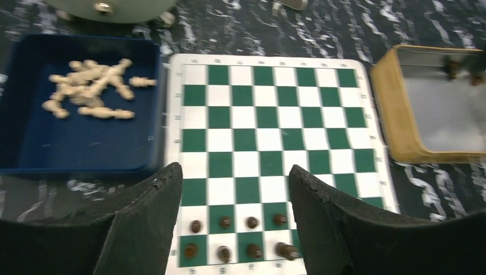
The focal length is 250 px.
Lateral shift needed to align the end effector with the board at [267, 114], in centimetres? Answer in JSON. Positive means right. Answer: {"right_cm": 4.7}
Estimate the left/right move needed to align the gripper with the blue tray at [81, 146]. (Unit: centimetres) Answer in JSON. Use signs: + is right. Answer: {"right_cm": -21.3}
In 3D, how far are the fingertips from the dark brown pawn at [191, 248], in centimetres? Answer in JSON. Answer: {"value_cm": 20.7}
